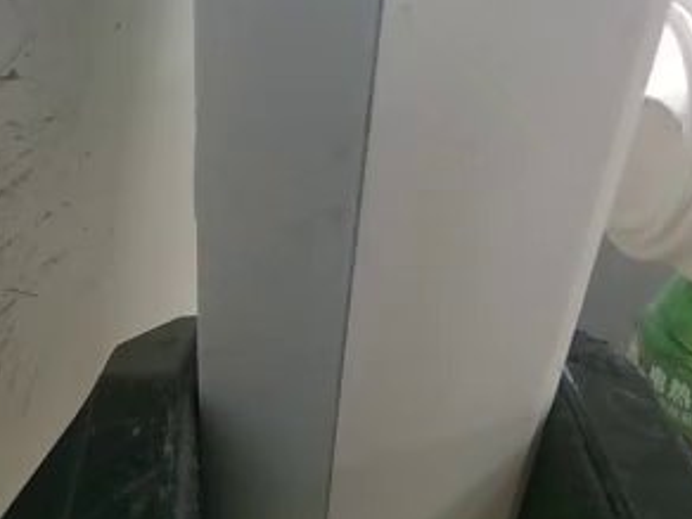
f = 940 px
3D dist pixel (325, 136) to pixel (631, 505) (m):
0.032
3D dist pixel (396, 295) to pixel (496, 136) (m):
0.013
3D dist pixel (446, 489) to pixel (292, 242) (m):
0.025
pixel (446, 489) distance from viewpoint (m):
0.075
